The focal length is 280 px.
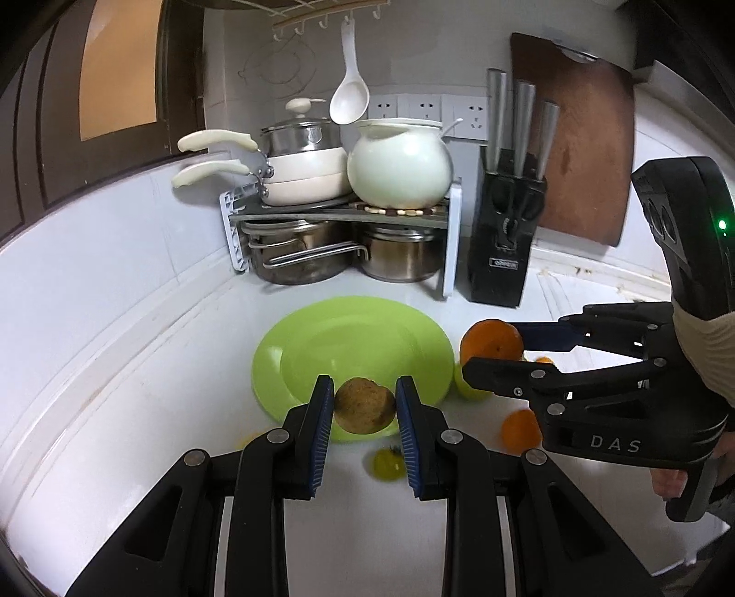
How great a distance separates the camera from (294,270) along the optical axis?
451 millimetres

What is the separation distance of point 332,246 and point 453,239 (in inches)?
7.47

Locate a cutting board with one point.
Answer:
(584, 152)

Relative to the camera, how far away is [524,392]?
0.107m

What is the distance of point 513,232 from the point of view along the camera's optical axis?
335 millimetres

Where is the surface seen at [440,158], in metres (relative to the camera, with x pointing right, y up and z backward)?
(0.100, 0.201, -0.323)

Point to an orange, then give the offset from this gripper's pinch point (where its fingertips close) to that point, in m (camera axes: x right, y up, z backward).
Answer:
(490,341), offset (0.070, 0.018, -0.015)

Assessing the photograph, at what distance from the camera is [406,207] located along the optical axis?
36.3cm

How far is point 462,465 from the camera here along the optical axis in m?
0.064

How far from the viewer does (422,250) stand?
0.430 meters

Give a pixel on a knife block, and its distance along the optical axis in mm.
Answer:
[503,239], 350 mm

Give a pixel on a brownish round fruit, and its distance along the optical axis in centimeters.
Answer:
[364, 404], 11.6 centimeters

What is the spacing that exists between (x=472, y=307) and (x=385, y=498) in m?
0.298

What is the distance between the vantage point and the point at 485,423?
236 mm

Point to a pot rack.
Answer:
(340, 215)

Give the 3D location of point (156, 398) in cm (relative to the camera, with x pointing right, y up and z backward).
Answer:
(-25.0, -10.4, -26.2)

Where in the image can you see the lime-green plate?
(367, 331)

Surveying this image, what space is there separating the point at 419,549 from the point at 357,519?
5.3 cm

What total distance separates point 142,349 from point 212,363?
0.149 m

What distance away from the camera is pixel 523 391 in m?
0.108

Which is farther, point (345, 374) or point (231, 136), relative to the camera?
point (231, 136)

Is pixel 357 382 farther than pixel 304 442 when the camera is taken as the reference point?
Yes

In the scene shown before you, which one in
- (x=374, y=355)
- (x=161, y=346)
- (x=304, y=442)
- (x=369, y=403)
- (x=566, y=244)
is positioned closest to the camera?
(x=304, y=442)
